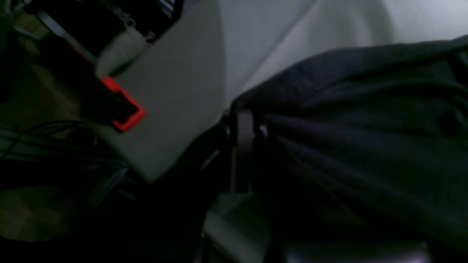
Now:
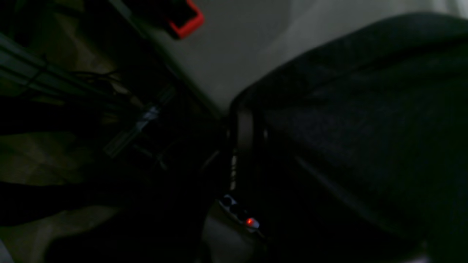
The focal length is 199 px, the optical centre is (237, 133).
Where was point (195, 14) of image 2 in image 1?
[136, 109]
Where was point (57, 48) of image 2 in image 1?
[36, 100]
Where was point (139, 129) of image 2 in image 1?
[122, 172]
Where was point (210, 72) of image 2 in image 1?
[154, 160]
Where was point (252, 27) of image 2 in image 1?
[190, 113]
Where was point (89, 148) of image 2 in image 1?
[72, 197]
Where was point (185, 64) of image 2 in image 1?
[130, 155]
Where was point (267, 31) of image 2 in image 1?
[204, 114]
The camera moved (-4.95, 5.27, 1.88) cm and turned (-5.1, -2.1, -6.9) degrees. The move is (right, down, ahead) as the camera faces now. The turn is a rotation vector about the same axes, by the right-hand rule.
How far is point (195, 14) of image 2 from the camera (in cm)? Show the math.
Same point in image 1: (136, 109)
Lens distortion: small
Corrected for the turn = (136, 109) rotated by (5.1, 2.1, 6.9) degrees = (148, 80)
Disparity in y = 80 - 14 = 66 px
Pixels from centre = 80 - 133 = -53 px
Depth = (focal length · move down - pixels from centre · move ahead) / disparity = (199 · 5.27 - (-53) · 1.88) / 66 = (1048.73 - (-99.64)) / 66 = 1148.37 / 66 = 17.4 cm
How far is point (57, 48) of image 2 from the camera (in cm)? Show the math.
Same point in image 1: (36, 100)
Lens distortion: too large to triangulate
Depth ≈ 97.4 cm
